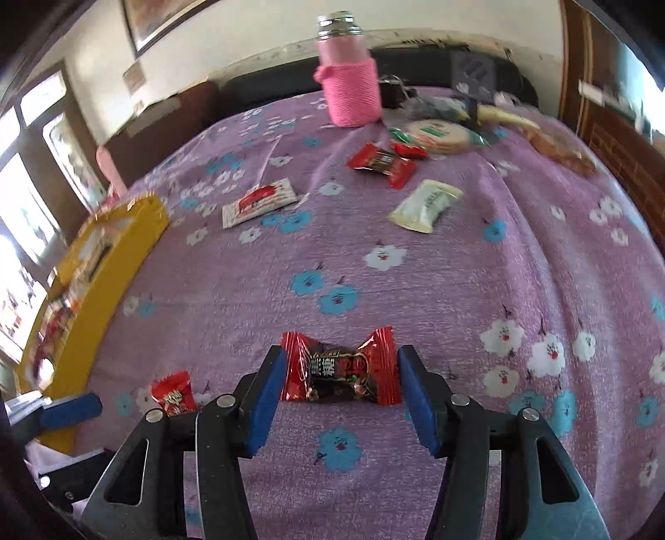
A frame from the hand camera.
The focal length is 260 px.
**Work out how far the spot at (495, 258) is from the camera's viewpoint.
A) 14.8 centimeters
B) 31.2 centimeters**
A

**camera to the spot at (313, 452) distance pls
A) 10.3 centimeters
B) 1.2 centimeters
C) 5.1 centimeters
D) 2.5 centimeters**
A

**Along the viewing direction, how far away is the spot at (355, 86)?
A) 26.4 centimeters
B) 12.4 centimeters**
A

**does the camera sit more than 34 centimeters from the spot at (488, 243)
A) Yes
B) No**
B

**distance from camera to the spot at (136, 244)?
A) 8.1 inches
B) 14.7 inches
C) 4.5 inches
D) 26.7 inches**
A

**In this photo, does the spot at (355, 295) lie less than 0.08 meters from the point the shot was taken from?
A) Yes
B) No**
B

